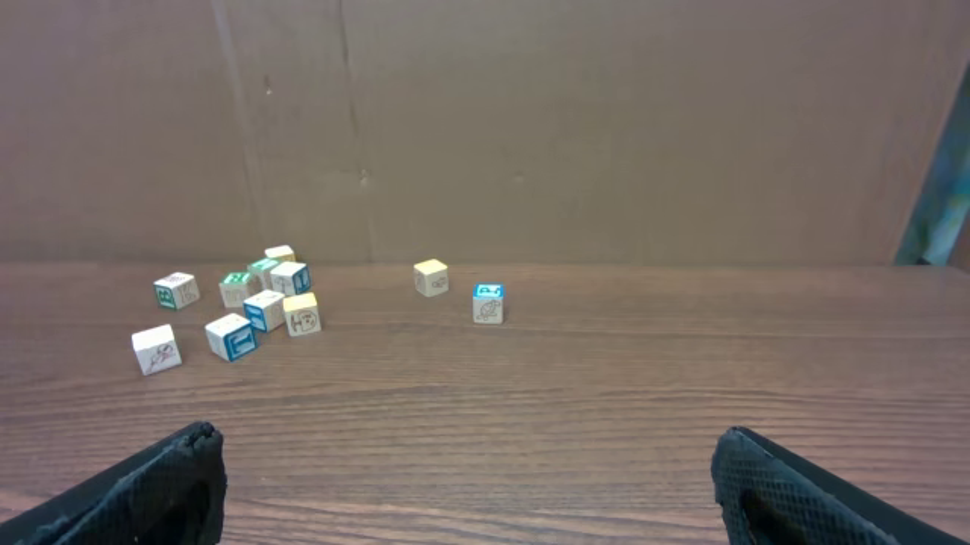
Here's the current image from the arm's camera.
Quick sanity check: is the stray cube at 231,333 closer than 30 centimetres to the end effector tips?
nope
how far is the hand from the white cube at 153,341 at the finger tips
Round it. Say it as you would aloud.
forty-four centimetres
